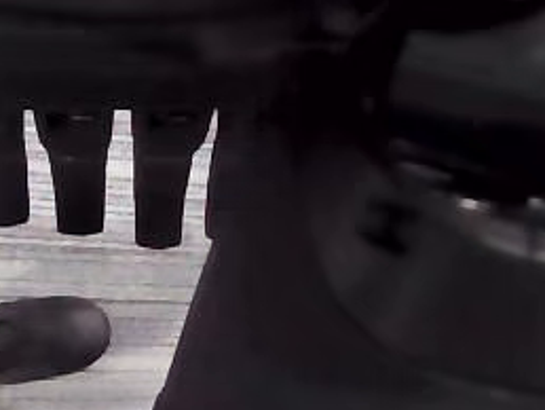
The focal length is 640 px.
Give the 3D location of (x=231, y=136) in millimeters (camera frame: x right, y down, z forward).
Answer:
(-5, -8, 73)

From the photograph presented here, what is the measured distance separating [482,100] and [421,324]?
0.019 meters

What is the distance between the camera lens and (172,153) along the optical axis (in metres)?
0.131

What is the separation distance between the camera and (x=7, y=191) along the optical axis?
146mm

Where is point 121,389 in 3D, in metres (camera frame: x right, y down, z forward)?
(-0.135, 0.166, 0.553)

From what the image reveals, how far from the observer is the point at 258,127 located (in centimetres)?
6.9

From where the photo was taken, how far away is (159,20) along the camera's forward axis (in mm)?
57

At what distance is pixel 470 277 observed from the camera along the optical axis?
0.183 ft

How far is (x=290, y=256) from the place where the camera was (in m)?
0.065

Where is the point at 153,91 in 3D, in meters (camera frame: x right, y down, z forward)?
(-0.013, -0.012, 0.066)

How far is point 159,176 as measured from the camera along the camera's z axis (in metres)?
0.141

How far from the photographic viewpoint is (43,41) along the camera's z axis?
0.059 m

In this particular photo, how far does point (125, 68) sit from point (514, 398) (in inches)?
1.85

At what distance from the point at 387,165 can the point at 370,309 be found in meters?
0.013

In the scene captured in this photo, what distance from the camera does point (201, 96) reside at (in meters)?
0.067

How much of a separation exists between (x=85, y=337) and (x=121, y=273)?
0.075m

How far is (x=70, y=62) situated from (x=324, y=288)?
0.110 feet
